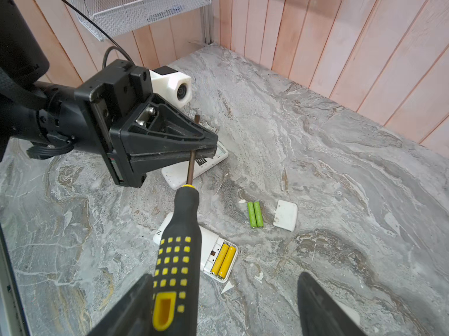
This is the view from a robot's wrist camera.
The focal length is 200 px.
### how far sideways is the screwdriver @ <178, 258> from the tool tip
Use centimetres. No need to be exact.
2 to the left

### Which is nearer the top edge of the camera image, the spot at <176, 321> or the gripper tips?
the gripper tips

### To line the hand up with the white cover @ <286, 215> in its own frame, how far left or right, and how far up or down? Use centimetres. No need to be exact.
11 to the right / 13 down

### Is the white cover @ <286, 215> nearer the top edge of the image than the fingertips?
yes

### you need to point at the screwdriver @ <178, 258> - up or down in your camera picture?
up

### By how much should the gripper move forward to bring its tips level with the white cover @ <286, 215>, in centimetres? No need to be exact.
21

